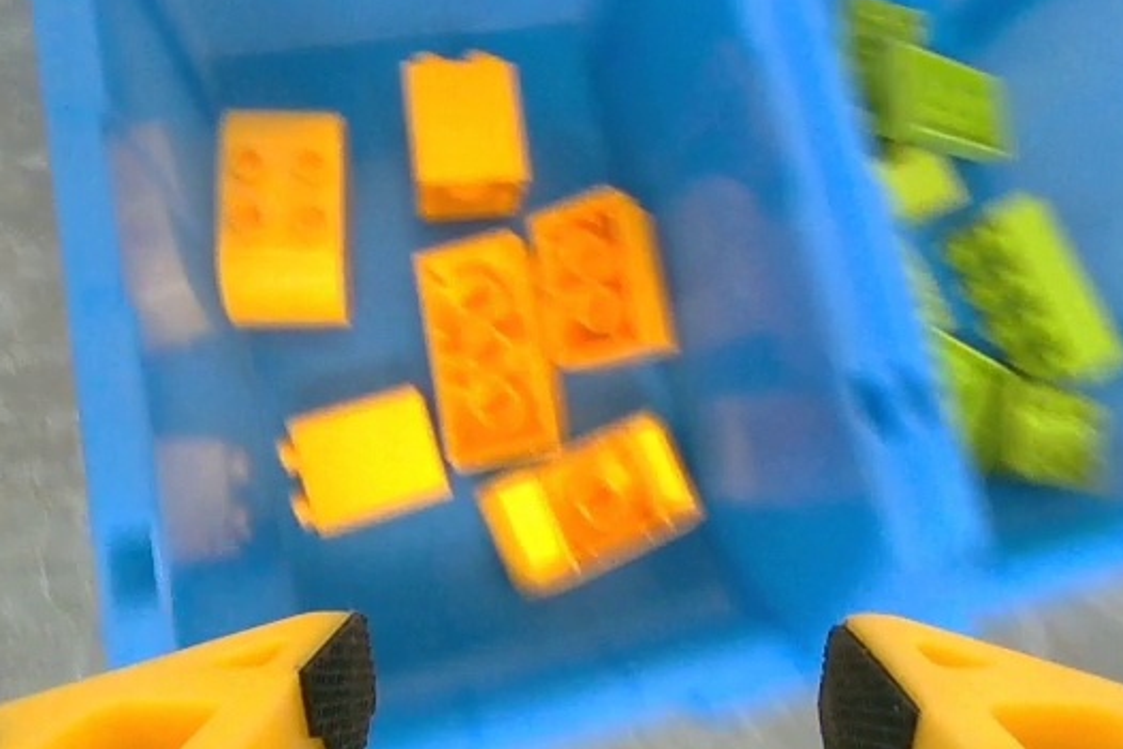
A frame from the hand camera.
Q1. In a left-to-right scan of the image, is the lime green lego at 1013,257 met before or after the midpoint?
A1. after

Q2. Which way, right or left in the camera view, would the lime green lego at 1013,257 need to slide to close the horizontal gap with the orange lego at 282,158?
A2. left

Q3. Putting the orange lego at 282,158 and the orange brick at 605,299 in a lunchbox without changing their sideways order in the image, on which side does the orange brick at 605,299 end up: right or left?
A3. right

